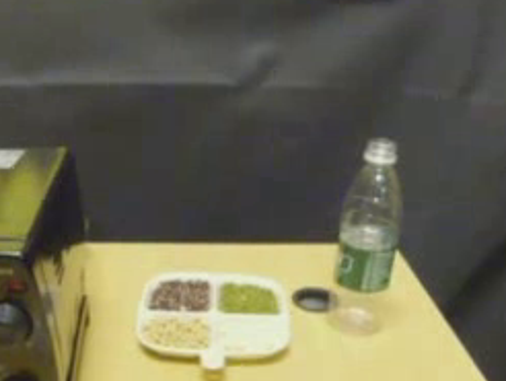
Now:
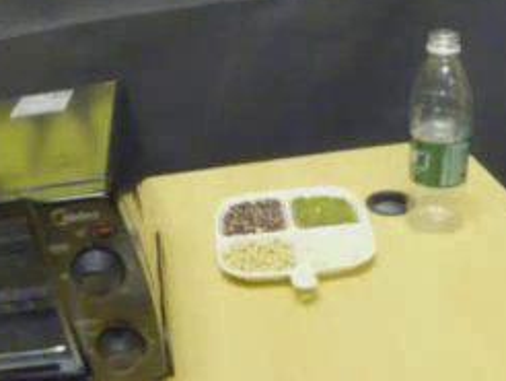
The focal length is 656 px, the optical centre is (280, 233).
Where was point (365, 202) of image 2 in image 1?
[290, 296]
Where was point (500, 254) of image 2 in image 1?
[412, 361]
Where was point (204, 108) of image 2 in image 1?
[155, 185]
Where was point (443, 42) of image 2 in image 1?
[380, 151]
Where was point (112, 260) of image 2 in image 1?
[20, 315]
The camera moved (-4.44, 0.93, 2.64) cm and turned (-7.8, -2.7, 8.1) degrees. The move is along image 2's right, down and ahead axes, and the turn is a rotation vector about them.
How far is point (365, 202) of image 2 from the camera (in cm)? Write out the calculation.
Match in image 1: (290, 296)
Lens distortion: too large to triangulate
Depth by eye ≈ 73.7 cm
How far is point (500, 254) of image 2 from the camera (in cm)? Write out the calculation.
Match in image 1: (412, 361)
Lens distortion: too large to triangulate
Depth by eye ≈ 63.0 cm
